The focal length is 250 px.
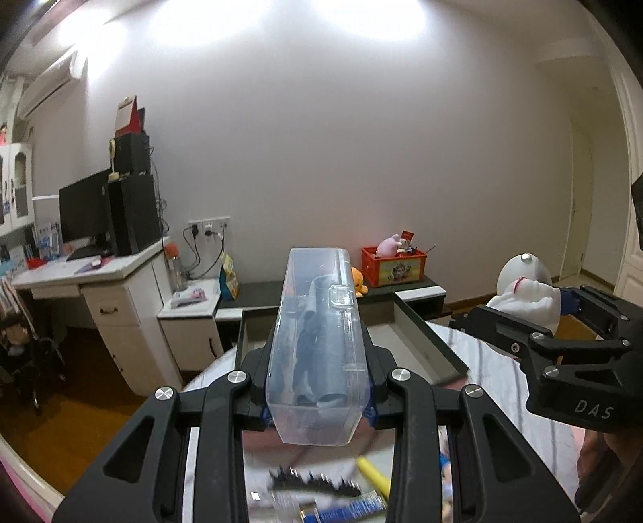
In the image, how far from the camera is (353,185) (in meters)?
1.31

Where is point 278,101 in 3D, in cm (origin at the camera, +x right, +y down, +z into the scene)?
(-19.7, -86.2, 109.7)

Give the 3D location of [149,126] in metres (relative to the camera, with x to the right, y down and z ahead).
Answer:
(-0.945, -0.790, 1.006)

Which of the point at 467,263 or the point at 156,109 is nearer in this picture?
the point at 156,109

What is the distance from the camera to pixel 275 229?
1.33m

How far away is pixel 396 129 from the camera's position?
1232 mm

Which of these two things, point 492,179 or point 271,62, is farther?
point 492,179

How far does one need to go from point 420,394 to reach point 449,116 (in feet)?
5.76

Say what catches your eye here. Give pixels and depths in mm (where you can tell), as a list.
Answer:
- dark-rimmed tray (430, 334): 330 mm
- striped bed (495, 374): 279 mm
- transparent floss box (316, 345)

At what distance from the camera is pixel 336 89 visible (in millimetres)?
1111

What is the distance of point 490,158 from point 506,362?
1724 mm

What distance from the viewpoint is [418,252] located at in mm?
1333

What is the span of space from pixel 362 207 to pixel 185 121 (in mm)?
1119

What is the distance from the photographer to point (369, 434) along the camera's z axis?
0.767 feet

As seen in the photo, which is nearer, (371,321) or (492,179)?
(371,321)

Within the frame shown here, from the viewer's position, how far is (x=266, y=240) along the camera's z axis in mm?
1343

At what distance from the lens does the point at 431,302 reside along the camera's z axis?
1197 mm

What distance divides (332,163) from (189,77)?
1.00 meters
